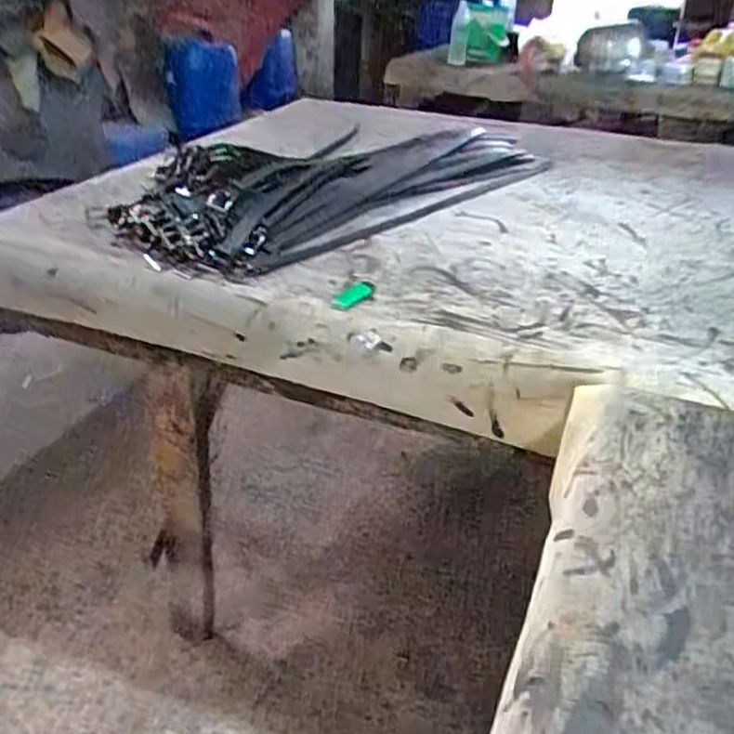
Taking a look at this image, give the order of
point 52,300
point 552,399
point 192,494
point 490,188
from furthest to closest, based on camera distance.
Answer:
point 490,188 → point 192,494 → point 52,300 → point 552,399

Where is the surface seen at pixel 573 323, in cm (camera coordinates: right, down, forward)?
(25.9, -5.4, 91.5)

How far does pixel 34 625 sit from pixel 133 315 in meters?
0.82

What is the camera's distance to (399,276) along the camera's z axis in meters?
1.00

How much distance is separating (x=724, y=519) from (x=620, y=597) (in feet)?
0.45

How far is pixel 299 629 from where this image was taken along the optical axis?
1.47m

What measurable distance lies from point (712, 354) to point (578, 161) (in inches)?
30.03

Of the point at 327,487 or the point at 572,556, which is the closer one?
the point at 572,556

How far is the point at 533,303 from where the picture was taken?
0.97 meters

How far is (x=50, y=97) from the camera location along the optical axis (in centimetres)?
240.3

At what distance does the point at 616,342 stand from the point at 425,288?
25.7 cm

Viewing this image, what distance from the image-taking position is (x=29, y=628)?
1.43m

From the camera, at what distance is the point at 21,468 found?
2006 mm

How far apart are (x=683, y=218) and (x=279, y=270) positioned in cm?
72.2

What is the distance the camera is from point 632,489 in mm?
619

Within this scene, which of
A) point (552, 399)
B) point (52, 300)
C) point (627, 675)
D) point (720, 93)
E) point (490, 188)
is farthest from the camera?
point (720, 93)

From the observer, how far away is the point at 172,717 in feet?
4.21

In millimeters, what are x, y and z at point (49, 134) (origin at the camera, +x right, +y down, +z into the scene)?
(-1037, -761, 2384)

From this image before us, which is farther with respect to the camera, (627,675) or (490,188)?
(490,188)

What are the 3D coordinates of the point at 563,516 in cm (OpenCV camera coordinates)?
(16.4, 12.5, 60.9)

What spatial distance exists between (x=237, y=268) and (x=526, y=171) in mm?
682

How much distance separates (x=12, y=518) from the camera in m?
1.81

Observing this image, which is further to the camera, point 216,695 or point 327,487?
point 327,487
